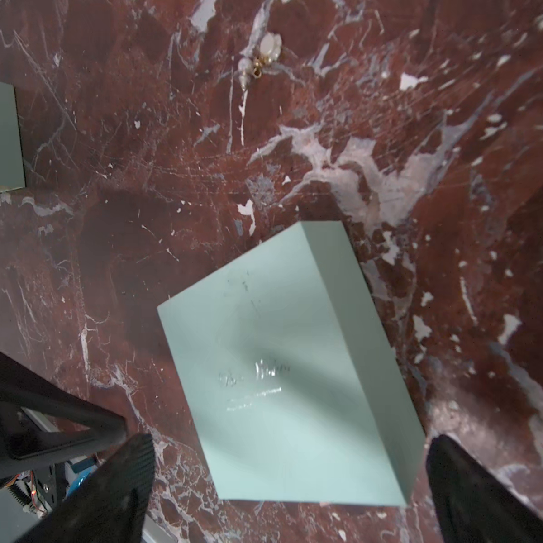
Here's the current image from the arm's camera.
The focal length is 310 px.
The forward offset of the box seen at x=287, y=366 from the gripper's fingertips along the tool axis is 0.025 m.
